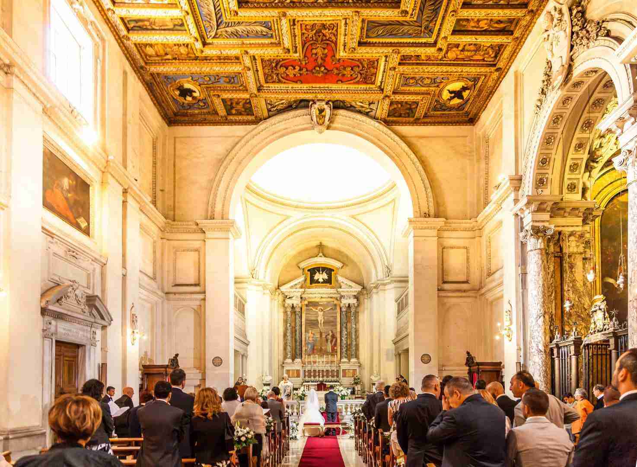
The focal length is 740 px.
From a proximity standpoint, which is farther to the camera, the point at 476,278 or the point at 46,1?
the point at 476,278

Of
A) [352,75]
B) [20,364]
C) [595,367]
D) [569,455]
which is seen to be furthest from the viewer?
[352,75]

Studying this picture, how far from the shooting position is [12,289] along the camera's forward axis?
1045cm

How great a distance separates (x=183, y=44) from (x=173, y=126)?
5297 mm

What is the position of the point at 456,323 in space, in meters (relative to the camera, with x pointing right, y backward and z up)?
(4.03, -21.77, -2.64)

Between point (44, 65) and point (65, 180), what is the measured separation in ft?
7.01

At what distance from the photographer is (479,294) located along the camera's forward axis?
21531 mm

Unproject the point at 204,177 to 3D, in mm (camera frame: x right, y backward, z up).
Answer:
(-3380, -22047, 1648)

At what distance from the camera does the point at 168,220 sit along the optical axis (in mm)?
21594

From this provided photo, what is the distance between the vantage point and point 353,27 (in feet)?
53.7

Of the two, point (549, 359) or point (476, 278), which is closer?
point (549, 359)

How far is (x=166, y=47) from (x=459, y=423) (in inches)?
548

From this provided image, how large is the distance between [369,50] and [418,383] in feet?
30.6

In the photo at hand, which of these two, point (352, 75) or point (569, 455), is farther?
point (352, 75)

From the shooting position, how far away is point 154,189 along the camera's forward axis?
20.7 m

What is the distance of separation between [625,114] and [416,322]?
11741 mm

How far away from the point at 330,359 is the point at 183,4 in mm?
26174

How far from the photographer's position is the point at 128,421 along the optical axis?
10922 mm

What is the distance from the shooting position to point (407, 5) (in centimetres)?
1541

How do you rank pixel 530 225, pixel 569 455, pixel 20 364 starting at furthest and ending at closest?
1. pixel 530 225
2. pixel 20 364
3. pixel 569 455

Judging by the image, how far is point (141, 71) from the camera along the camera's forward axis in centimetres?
1836

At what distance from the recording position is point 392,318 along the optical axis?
107 ft

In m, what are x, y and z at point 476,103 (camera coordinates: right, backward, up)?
(4.44, -20.94, 3.65)
